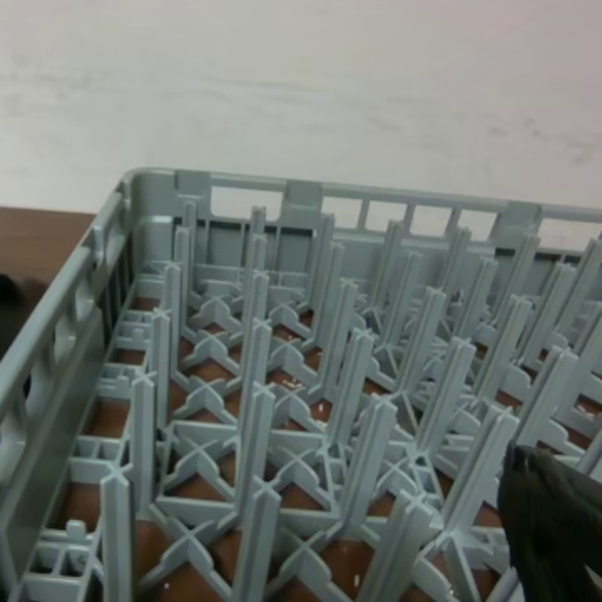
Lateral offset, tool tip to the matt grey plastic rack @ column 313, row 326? right: 6.9cm
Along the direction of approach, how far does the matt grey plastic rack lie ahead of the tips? around 29.7cm
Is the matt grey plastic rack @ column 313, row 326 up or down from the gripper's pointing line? down
